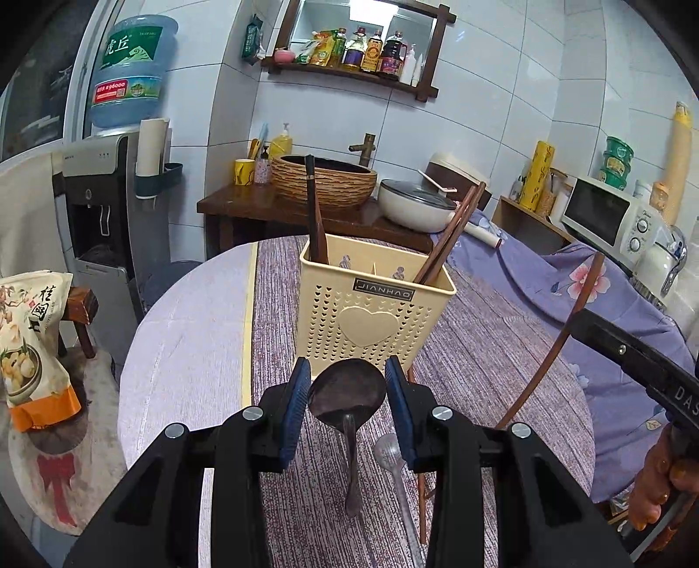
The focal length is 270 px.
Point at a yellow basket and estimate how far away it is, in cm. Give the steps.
Position in the image: (360, 312)
Edges: (299, 305), (441, 312)
Apparent span = sqrt((441 - 299)^2 + (312 - 305)^2) = 142 px
Physical span: about 13.3 cm
Depth = focal length * physical span / apparent span = 270 * 13.3 / 142 = 25.3 cm
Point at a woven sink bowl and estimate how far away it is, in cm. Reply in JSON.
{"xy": [343, 184], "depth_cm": 78.6}
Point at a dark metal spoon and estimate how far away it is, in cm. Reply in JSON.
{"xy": [345, 395], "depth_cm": 11.8}
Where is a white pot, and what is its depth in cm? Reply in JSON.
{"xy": [418, 209], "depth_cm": 79.9}
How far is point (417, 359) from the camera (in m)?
0.371
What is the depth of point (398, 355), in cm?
27.8
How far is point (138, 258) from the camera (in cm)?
68.2
